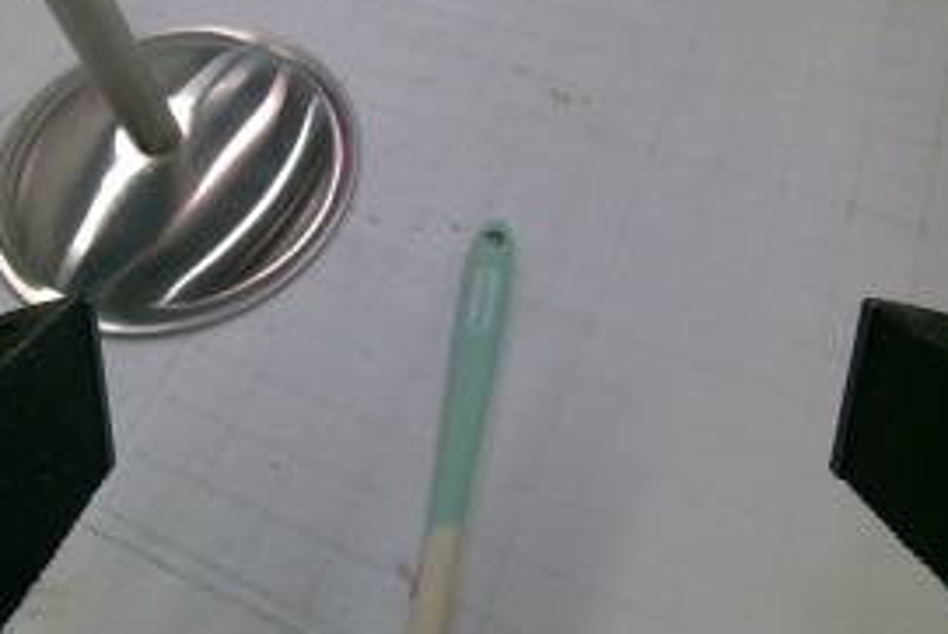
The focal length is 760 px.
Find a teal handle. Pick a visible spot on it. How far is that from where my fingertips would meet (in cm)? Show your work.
Where the fingertips would meet: at (460, 333), depth ≈ 11.4 cm
Teal handle: at (491, 257), depth ≈ 26.8 cm
Forward = object depth - fingertip depth = 26.8 - 11.4 = 15.4 cm
Right of the fingertips ≈ 2.4 cm
Down from the fingertips ≈ -1.7 cm
Total distance = √(forward² + right² + down²) = √(15.4² + 2.4² + (-1.7)²) = 15.7 cm
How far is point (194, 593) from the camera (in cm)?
22.2
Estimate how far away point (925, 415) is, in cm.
7.9
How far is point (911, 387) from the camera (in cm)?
8.1
